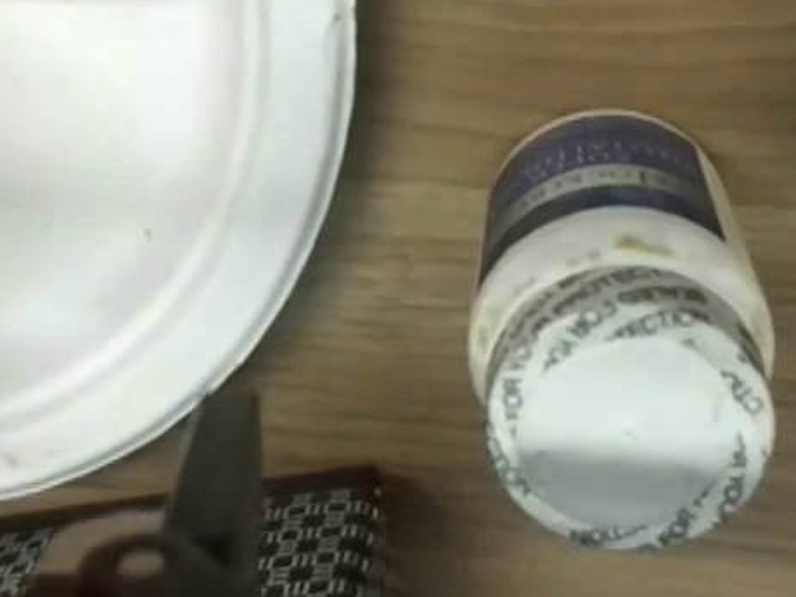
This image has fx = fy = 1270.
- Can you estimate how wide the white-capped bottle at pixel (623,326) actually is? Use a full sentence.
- A gripper closing on the white-capped bottle at pixel (623,326) needs an opening of about 4.3cm.
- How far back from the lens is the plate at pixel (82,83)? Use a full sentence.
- The plate at pixel (82,83) has a depth from the camera of 25.6cm.
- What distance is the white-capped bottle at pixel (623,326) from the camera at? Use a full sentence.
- From the lens, the white-capped bottle at pixel (623,326) is about 16.6cm away.
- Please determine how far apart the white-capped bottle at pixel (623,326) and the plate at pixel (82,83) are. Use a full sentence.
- Going straight from the white-capped bottle at pixel (623,326) to the plate at pixel (82,83) covers 13.5cm.
